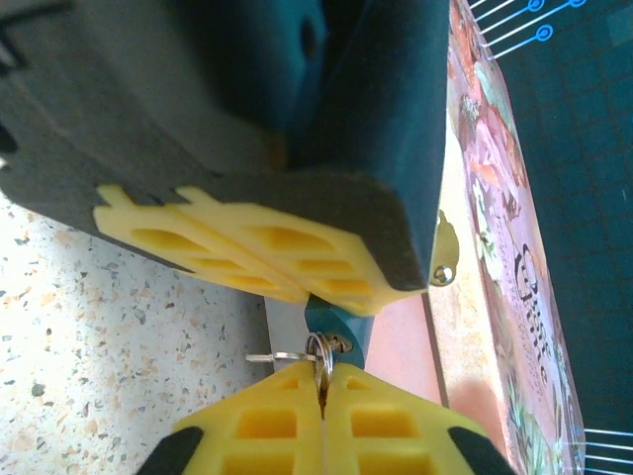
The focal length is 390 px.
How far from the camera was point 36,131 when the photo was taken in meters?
0.04

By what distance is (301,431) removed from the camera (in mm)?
63

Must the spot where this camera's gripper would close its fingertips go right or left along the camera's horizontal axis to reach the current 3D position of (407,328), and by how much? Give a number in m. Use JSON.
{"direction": "right", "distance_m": 0.025}

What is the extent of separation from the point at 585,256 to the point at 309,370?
51.3cm

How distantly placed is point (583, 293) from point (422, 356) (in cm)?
48.3

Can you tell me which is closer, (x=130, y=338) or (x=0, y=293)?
(x=0, y=293)

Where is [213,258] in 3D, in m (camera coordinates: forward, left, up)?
(0.067, 0.018, -0.003)

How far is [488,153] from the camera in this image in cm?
15.3

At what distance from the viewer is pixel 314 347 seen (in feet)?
0.30

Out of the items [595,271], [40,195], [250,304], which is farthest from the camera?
[595,271]

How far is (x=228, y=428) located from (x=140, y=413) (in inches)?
3.56

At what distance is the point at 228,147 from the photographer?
2.9 cm

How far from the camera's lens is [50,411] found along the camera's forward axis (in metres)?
0.12

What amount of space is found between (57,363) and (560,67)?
21.99 inches

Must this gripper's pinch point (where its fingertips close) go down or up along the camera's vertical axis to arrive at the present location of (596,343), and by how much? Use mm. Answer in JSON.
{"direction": "down", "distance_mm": 95}

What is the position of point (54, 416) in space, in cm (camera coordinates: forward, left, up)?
(11.7, 8.1, -5.4)

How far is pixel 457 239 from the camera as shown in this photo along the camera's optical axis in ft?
0.35

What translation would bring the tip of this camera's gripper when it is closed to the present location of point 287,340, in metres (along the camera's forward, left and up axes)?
(0.077, 0.015, -0.009)

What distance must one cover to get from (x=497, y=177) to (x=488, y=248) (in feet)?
0.16

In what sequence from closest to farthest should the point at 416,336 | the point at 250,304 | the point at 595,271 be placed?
the point at 416,336, the point at 250,304, the point at 595,271

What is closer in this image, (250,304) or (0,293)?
(0,293)

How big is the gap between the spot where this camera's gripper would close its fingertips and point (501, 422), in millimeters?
50

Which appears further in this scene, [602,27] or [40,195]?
[602,27]

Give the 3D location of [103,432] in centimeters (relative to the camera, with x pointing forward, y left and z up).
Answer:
(12.6, 7.0, -6.3)

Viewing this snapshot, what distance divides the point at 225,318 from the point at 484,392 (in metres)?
0.11

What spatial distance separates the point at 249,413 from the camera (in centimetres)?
7.1

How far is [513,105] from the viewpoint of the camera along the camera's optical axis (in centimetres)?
49.6
